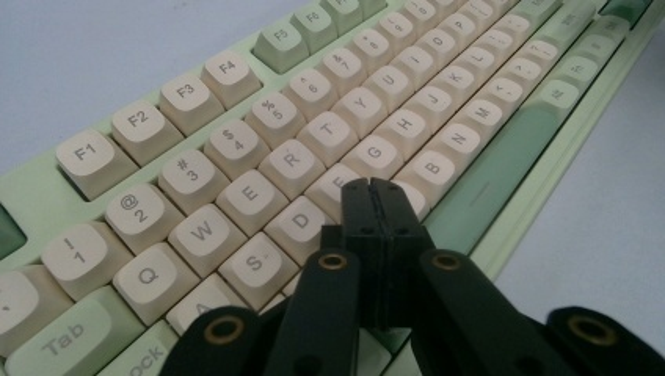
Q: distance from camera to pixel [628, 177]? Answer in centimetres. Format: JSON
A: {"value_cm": 16.2}
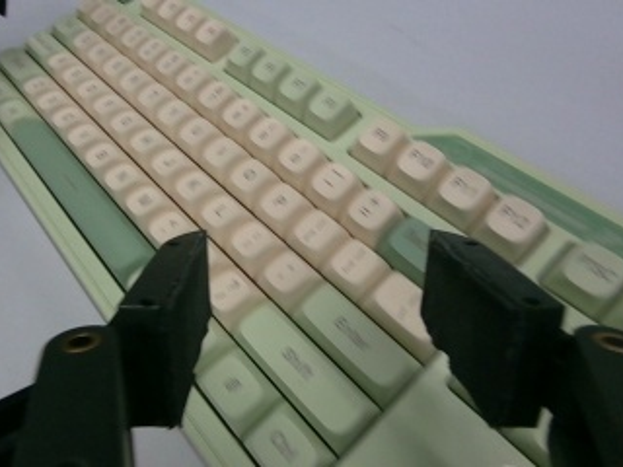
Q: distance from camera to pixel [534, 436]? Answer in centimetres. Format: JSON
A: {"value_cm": 11.6}
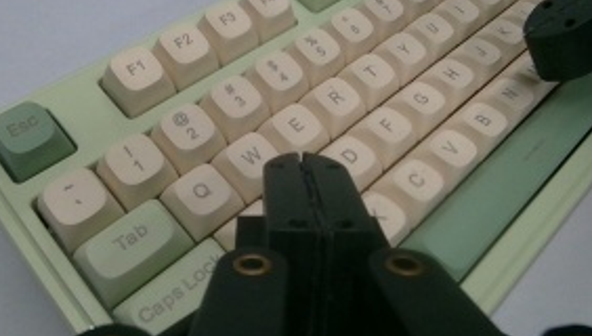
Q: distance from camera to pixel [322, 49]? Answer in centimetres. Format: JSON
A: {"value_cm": 16.2}
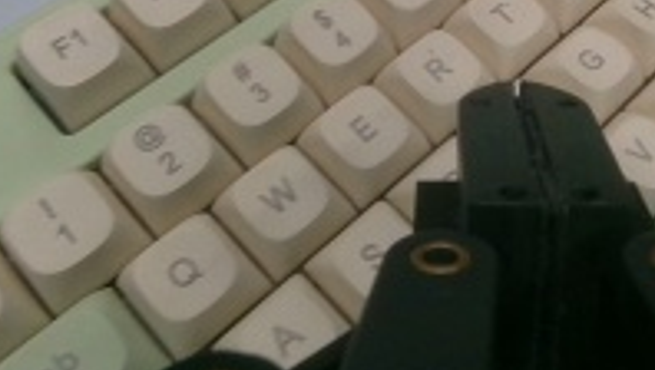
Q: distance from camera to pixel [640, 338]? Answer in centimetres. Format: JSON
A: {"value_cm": 6.4}
